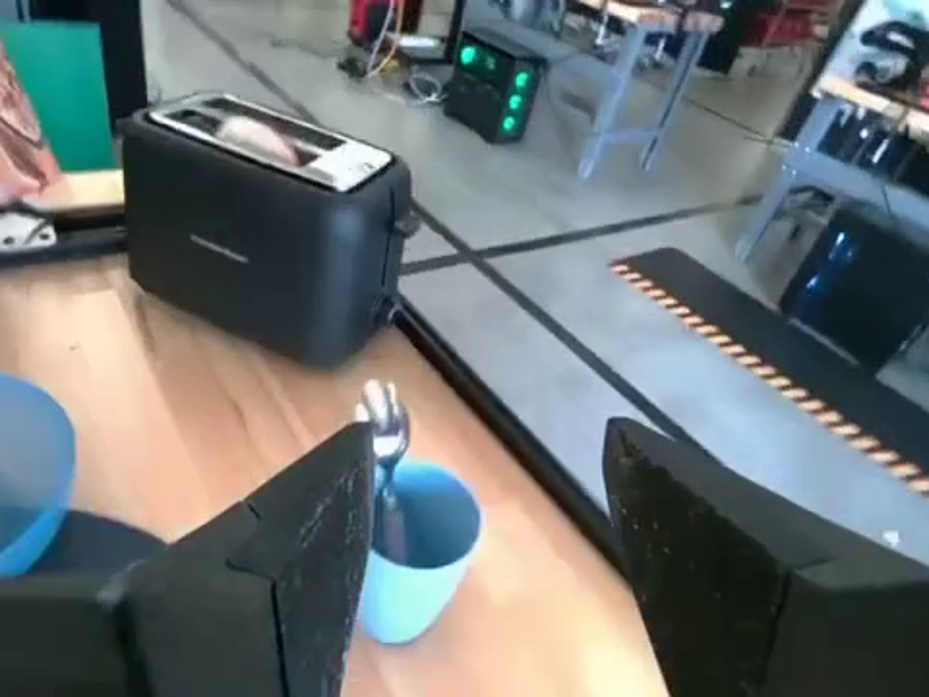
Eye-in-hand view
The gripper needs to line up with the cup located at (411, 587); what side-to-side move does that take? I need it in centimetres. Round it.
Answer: left by 2 cm
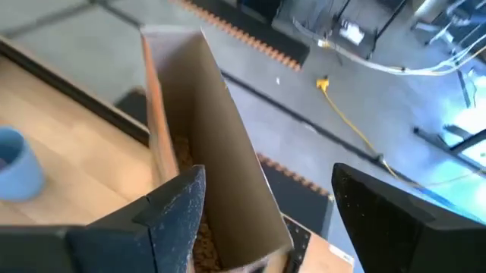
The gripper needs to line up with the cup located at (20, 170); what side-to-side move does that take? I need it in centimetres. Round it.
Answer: left by 30 cm
